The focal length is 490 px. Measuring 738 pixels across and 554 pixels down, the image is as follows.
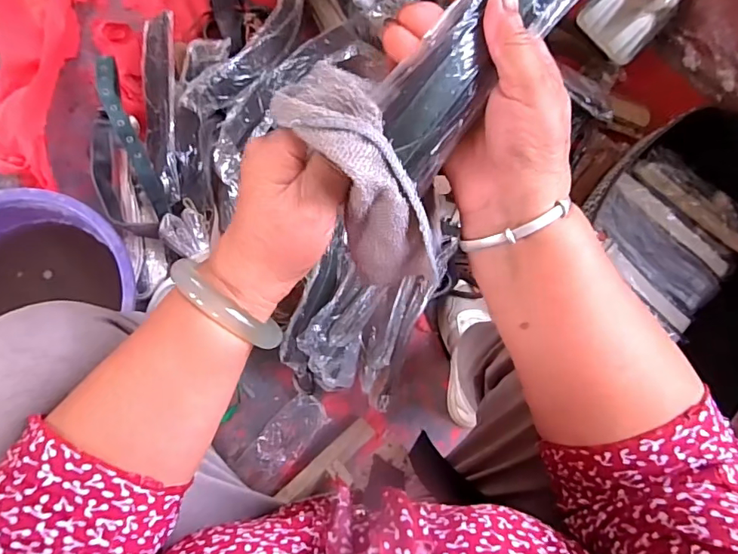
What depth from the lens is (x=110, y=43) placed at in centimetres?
79.5

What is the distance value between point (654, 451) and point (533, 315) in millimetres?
102

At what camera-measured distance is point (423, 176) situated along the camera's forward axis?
276 millimetres

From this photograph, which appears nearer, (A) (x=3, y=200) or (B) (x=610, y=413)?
(B) (x=610, y=413)

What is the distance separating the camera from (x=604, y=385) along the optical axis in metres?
0.273

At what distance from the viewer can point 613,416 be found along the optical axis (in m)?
0.278

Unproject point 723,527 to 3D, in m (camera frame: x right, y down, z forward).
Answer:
(0.173, 0.123, 0.240)

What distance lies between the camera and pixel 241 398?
0.781 m

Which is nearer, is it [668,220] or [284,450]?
[284,450]

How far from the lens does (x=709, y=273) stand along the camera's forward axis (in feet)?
2.841

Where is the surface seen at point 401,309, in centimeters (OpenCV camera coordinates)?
(4.7, 4.8, 72.4)

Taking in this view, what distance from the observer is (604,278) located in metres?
0.270

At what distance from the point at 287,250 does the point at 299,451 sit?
0.593 m

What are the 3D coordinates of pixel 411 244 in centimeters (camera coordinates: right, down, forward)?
(2.5, -1.9, 28.4)

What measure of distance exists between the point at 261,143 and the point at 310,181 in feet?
0.104

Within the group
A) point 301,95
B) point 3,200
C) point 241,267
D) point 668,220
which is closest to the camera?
point 301,95

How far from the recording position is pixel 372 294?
2.287ft

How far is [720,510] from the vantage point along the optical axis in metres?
0.251

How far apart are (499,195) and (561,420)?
15.0 centimetres

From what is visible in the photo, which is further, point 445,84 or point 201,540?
point 201,540

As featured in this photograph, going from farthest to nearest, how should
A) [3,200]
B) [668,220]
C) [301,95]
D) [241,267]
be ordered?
[668,220] → [3,200] → [241,267] → [301,95]

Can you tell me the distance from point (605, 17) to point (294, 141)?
2.737 feet

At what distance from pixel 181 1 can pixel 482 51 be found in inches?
30.57
